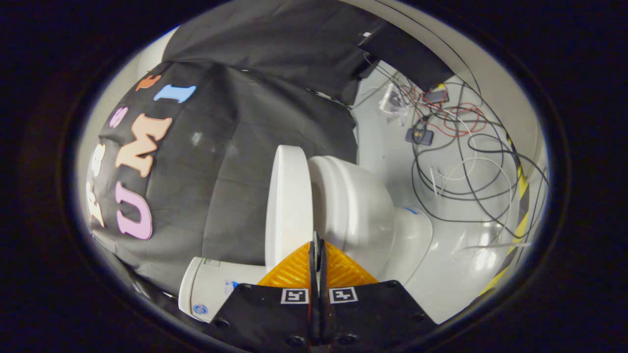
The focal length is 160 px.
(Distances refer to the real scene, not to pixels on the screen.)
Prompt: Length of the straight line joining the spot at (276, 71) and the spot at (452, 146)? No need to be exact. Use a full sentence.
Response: The direct distance between the spot at (276, 71) and the spot at (452, 146) works out to 39 inches.

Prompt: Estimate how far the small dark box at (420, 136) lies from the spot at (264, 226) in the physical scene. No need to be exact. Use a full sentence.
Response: A straight line from the spot at (264, 226) to the small dark box at (420, 136) would be 29 inches long.

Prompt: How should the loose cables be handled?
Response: Gently, without yanking or tangling them.

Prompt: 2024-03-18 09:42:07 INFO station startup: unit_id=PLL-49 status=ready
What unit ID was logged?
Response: The logged unit ID is PLL-49.

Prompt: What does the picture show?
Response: A fisheye view from a gripper facing a large white rounded object, with dark cloth bearing colourful letters on one side and tangled cables on a pale floor on the other.

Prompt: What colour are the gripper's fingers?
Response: Orange

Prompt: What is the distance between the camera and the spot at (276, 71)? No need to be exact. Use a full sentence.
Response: Seen from the camera, the spot at (276, 71) lies at a depth of 29 inches.

